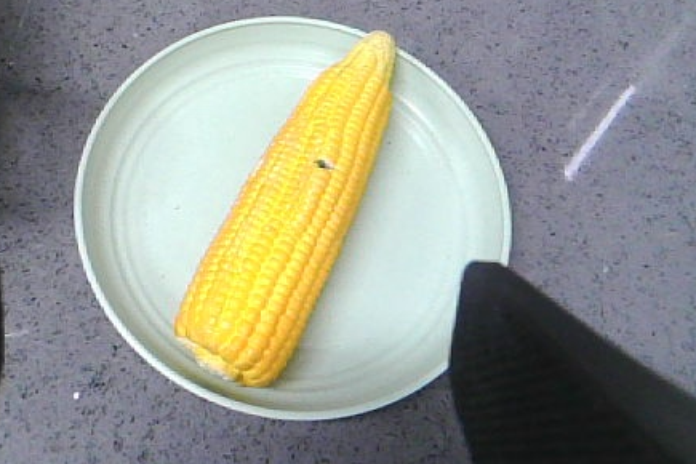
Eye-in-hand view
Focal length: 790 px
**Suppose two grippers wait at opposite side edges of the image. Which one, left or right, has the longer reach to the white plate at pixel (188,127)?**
Right

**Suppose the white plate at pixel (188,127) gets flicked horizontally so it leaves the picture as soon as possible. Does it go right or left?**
Left

